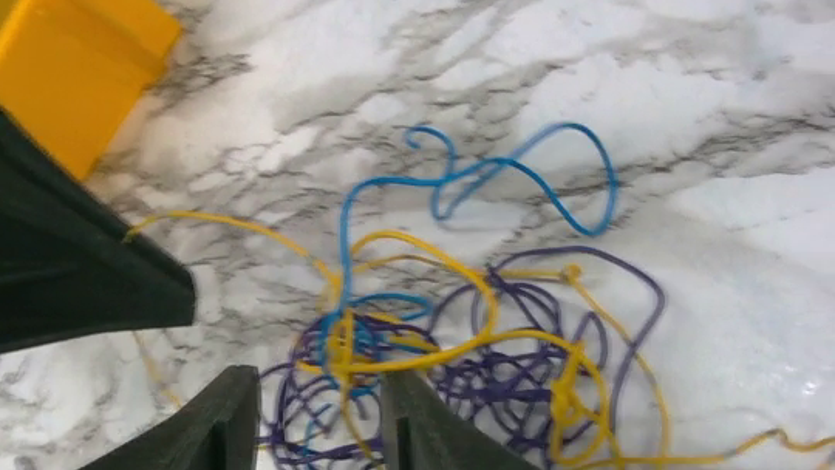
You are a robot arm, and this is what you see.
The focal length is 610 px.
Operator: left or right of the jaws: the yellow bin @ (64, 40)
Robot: I'd say left.
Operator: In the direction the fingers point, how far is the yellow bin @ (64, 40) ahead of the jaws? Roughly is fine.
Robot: The yellow bin @ (64, 40) is 21 cm ahead.
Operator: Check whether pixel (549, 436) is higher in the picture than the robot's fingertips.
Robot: No.
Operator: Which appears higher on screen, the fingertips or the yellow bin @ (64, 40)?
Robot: The yellow bin @ (64, 40) is higher in the image.
